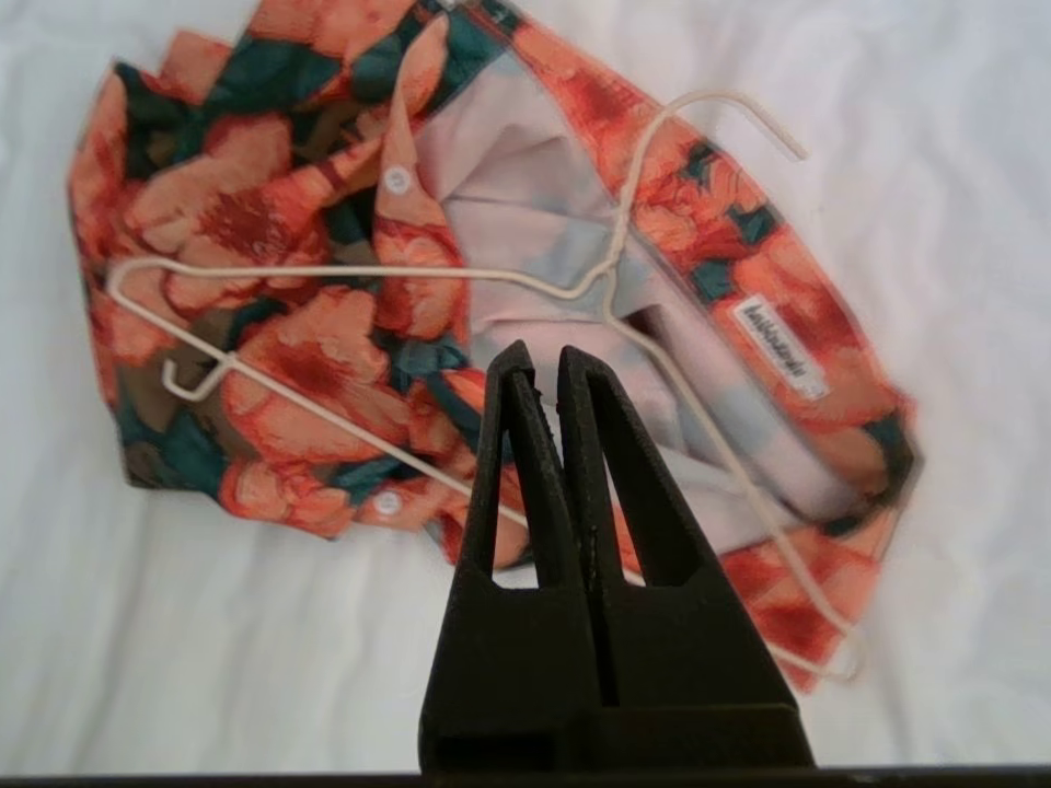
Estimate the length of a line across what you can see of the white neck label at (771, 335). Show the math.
Real span ≈ 5.7 cm
Endpoints: (744, 301), (821, 397)
Span in pixels = √((821 - 744)² + (397 - 301)²) = 123 px
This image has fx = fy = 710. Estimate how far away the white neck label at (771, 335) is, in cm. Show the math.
Distance = focal length × real span / span in pixels = 710 × 5.7 / 123 = 32.9 cm
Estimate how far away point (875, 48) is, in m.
0.356
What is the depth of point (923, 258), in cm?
35.7
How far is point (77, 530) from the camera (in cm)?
36.4
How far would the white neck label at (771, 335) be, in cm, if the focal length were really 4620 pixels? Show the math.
Distance = focal length × real span / span in pixels = 4620 × 5.7 / 123 = 214.1 cm
